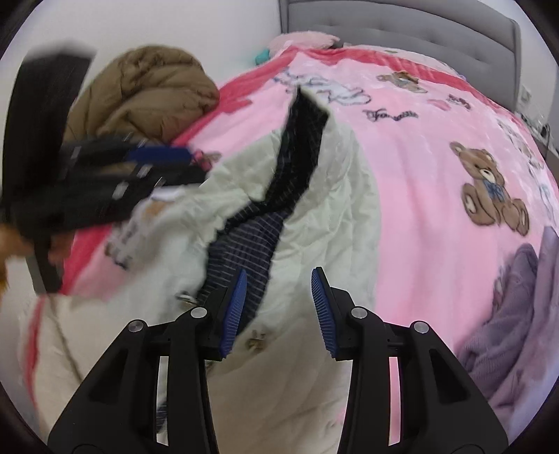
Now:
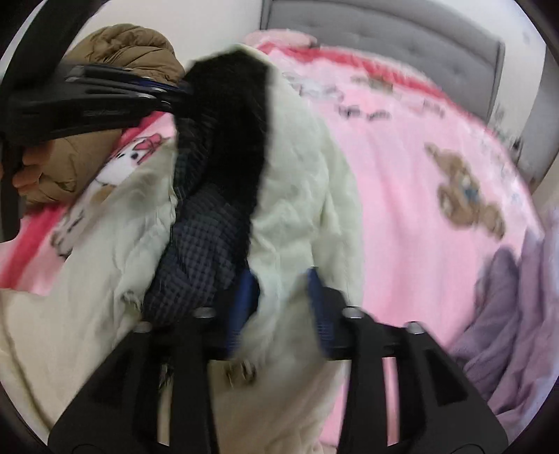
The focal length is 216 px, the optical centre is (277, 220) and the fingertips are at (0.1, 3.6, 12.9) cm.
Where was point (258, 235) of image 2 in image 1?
[287, 235]
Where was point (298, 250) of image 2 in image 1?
[317, 249]
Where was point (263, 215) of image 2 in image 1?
[294, 221]
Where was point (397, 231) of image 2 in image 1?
[420, 233]
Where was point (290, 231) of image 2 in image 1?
[311, 233]
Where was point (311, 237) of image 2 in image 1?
[328, 239]
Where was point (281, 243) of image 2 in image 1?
[304, 243]
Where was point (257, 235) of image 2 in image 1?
[286, 235]
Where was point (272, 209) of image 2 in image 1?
[301, 216]
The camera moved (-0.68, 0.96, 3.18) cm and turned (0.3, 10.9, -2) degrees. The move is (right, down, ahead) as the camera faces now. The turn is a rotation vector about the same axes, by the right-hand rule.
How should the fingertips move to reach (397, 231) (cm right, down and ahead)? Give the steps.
In image 1: (420, 233)
Lens distortion: too large to triangulate
Depth by eye ≈ 21.3 cm
Right of the camera ≈ 13.3 cm
Down from the camera ≈ 1.2 cm
From the fingertips = (right, down, depth) − fingertips = (13.3, 1.2, 21.3) − (0.1, 3.6, 12.9) = (13.2, -2.4, 8.4) cm
Between the fingers? no
